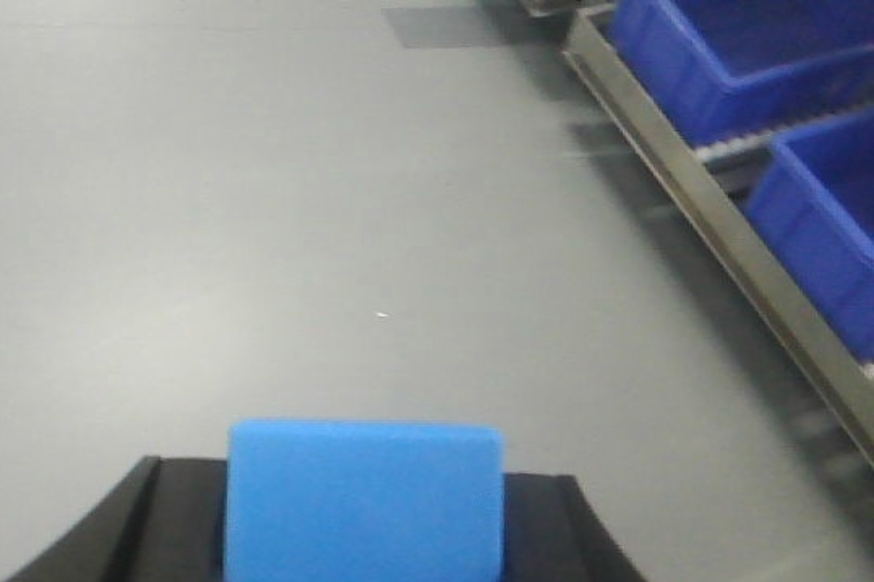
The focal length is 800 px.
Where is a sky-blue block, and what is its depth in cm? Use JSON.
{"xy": [364, 526], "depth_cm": 10.1}
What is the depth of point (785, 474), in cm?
143.3
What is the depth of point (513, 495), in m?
0.109
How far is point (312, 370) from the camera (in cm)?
134.4
